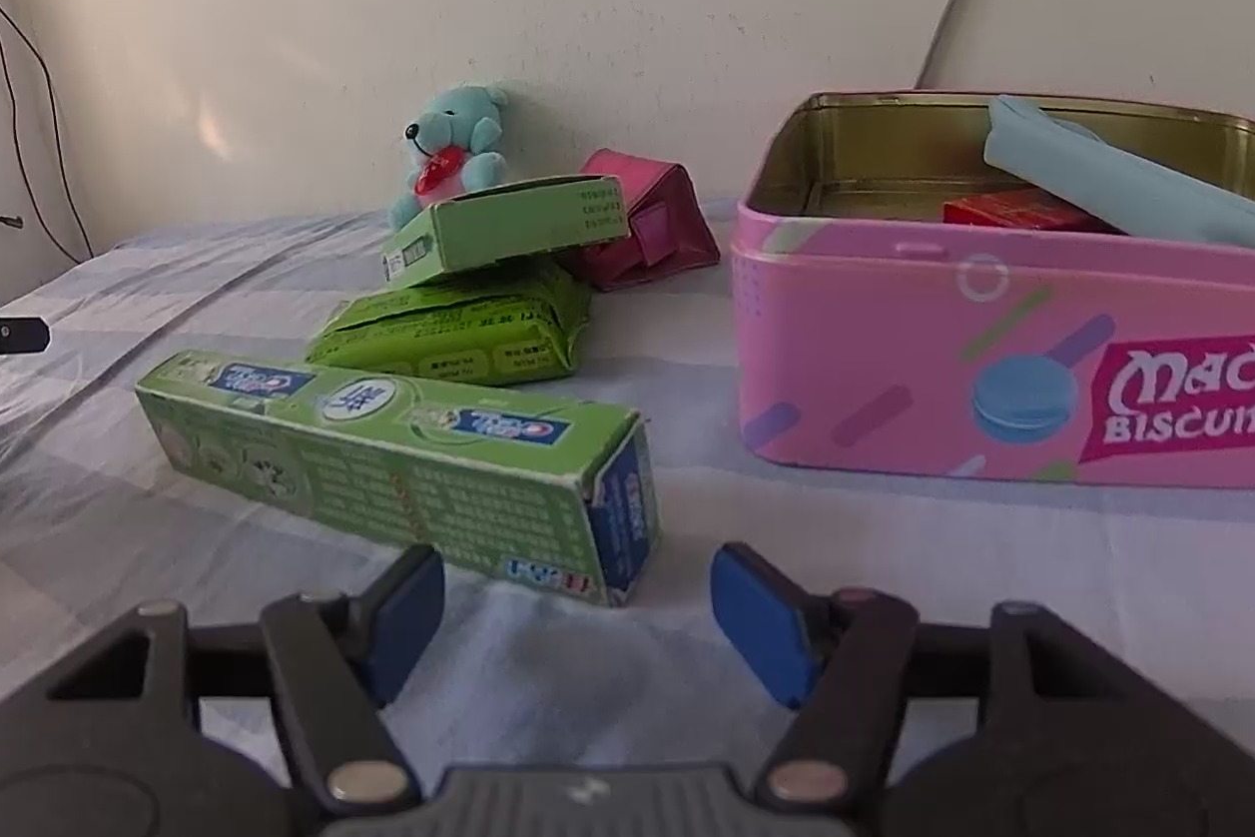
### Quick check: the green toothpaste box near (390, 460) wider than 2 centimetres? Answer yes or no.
yes

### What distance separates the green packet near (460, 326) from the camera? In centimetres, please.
26.8 centimetres

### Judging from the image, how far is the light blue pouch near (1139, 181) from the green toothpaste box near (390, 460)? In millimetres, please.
322 millimetres

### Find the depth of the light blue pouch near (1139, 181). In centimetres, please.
25.4 centimetres

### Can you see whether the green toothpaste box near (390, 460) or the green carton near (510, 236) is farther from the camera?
the green carton

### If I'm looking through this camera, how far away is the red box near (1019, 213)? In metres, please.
0.307 metres

